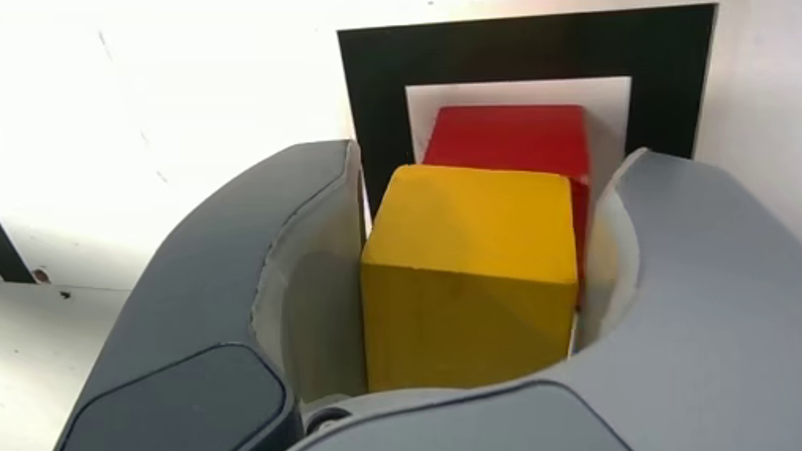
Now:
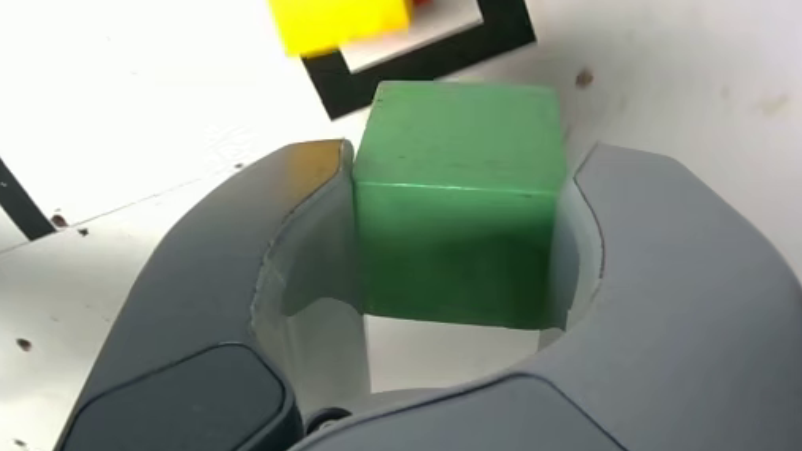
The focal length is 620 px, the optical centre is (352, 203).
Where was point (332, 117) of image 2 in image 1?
hidden
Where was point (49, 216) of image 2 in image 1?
[32, 268]
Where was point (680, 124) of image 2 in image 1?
hidden
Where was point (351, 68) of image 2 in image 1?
hidden
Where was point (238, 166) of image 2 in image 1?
hidden
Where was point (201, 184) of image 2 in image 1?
hidden
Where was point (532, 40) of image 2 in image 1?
hidden
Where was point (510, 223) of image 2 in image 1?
moved
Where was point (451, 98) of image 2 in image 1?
moved
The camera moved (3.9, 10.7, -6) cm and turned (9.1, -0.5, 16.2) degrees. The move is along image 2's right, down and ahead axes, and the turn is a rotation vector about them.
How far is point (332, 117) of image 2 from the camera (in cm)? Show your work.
Match in image 1: hidden, so can't triangulate
Depth by eye: about 28.8 cm
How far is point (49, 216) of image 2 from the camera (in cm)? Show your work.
Match in image 1: (32, 268)
Lens distortion: small
Corrected for the turn = (32, 268) rotated by (-9.1, 0.5, -16.2) degrees = (72, 459)
Disparity in y = 459 - 216 = 243 px
Pixels from centre = 459 - 203 = 256 px
Depth = (focal length * move down - pixels from centre * move ahead) / disparity = (620 * 10.7 - 256 * (-6)) / 243 = (6634 - (-1536)) / 243 = 8170 / 243 = 33.6 cm
